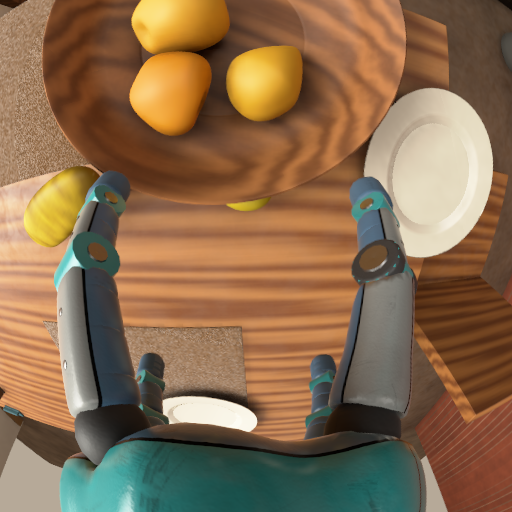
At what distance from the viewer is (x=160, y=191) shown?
0.760ft

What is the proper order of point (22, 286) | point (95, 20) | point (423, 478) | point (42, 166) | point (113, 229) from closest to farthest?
point (423, 478)
point (113, 229)
point (95, 20)
point (42, 166)
point (22, 286)

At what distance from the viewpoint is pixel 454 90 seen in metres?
0.844

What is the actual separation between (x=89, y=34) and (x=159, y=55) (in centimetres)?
11.2

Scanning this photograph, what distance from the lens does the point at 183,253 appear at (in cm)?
36.3

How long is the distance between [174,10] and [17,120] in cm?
29.7

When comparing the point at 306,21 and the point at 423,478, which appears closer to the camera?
the point at 423,478

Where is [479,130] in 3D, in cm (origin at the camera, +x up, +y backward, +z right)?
(19.2, -27.0, 34.2)

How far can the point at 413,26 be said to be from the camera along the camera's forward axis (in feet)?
0.715

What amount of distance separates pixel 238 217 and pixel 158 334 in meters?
0.255

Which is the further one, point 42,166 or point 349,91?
point 42,166

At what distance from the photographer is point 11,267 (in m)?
0.354

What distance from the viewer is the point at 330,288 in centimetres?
40.5

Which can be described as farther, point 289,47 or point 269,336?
point 269,336

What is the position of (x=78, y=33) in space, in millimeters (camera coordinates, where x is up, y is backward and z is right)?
(242, -167, -193)

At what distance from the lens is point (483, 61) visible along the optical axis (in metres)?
0.741

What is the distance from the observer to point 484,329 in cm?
51.7

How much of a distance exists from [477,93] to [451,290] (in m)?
1.085

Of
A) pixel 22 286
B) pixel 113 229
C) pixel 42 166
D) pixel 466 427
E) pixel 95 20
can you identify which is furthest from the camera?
pixel 466 427

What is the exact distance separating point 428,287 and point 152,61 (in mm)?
878

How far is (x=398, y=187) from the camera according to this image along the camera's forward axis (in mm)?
326

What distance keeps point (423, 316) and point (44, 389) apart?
1112mm

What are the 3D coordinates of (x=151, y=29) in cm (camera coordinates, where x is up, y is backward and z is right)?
(20.6, -16.6, -9.5)
